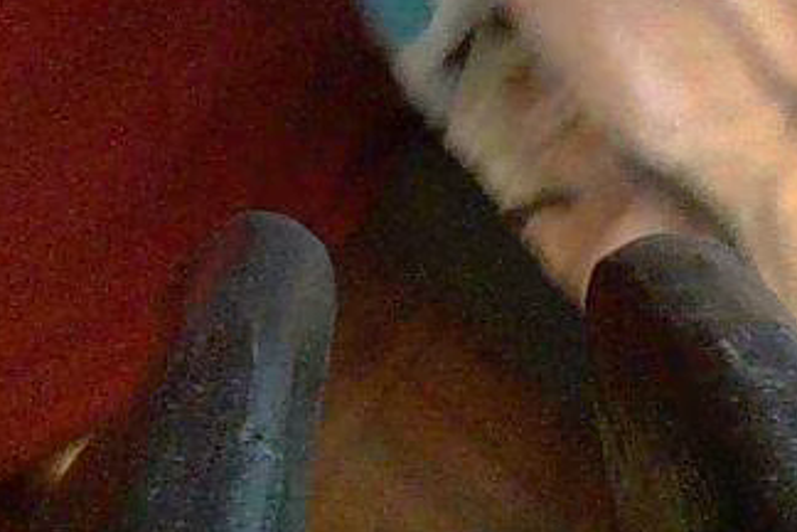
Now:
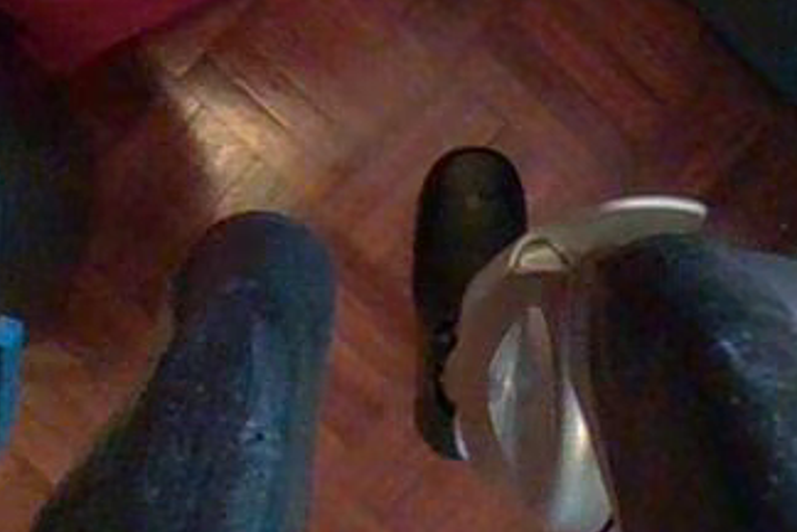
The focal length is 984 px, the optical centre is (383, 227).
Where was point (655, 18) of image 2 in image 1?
[509, 398]
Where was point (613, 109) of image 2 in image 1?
[481, 488]
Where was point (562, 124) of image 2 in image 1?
[434, 507]
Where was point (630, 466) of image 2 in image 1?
on the gripper
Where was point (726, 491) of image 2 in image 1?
on the gripper
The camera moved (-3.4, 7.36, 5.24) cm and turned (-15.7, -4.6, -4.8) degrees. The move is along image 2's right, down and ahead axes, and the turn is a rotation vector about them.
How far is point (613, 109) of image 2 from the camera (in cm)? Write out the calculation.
Match in image 1: (481, 488)
Lens distortion: small
With the camera's turn undone = (481, 488) rotated by (15.7, 4.6, 4.8) degrees = (547, 224)
Parallax in y = 224 − 109 = 115 px
Pixels from centre = 224 − 227 = -3 px
Depth = (focal length × move down − pixels from centre × move ahead) / parallax = (984 × 7.36 − (-3) × 5.24) / 115 = (7242.24 − (-15.72)) / 115 = 7257.96 / 115 = 63.1 cm
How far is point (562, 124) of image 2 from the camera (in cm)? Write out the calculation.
Match in image 1: (434, 507)
Lens distortion: small
With the camera's turn undone = (434, 507) rotated by (15.7, 4.6, 4.8) degrees = (499, 238)
Parallax in y = 238 − 124 = 114 px
Pixels from centre = 238 − 227 = 11 px
Depth = (focal length × move down − pixels from centre × move ahead) / parallax = (984 × 7.36 − 11 × 5.24) / 114 = (7242.24 − 57.64) / 114 = 7184.6 / 114 = 63.0 cm
